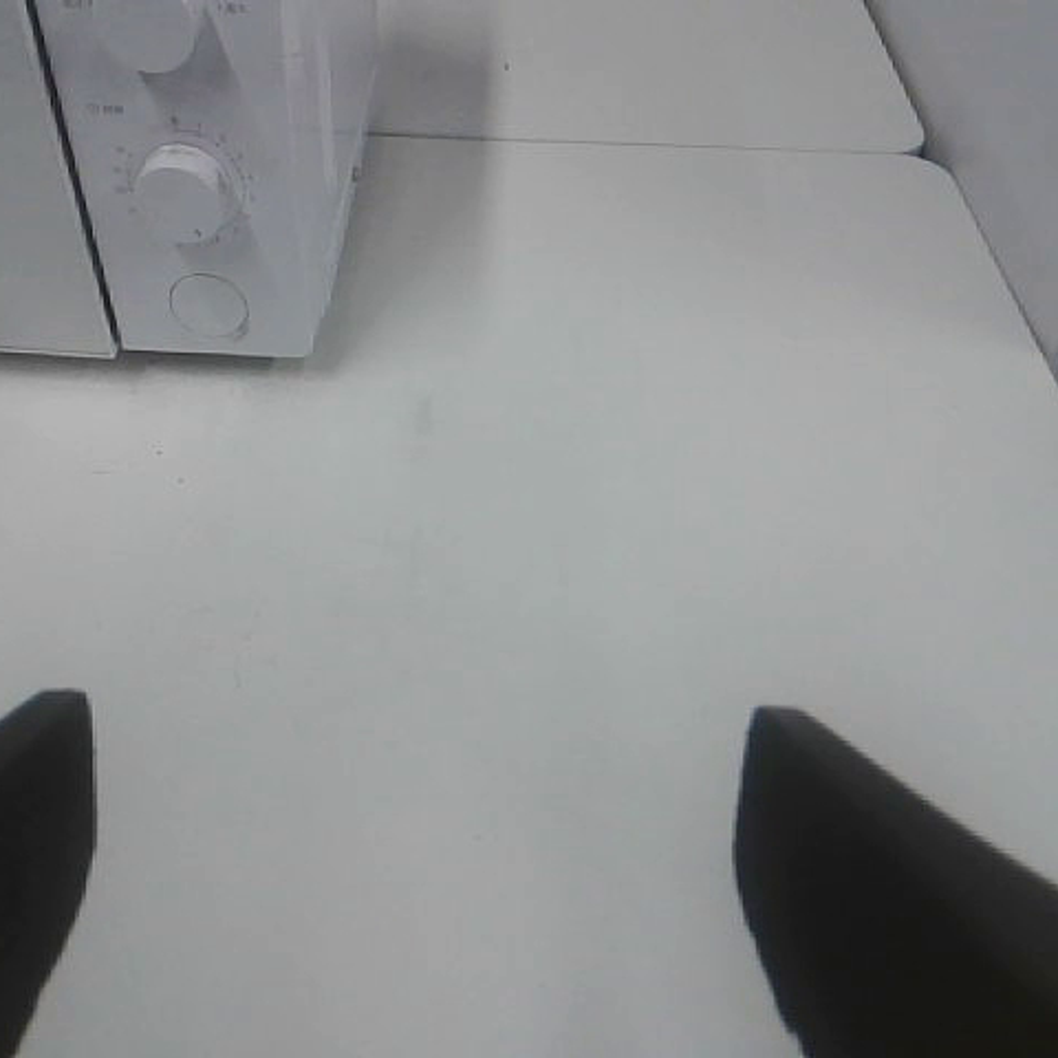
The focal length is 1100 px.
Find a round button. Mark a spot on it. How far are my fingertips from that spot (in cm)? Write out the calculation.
Where the fingertips would meet: pixel (430, 776), depth: about 12.0 cm
Round button: pixel (210, 307), depth: about 49.8 cm
Ahead = object depth - fingertip depth = 49.8 - 12.0 = 37.8 cm
Right of the fingertips: about -9.9 cm
Down from the fingertips: about -11.4 cm
Straight-line distance = sqrt(ahead^2 + right^2 + down^2) = sqrt(37.8^2 + (-9.9)^2 + (-11.4)^2) = 40.7 cm
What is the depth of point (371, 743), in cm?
40.4
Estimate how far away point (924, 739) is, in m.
0.406
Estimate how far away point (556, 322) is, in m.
0.570
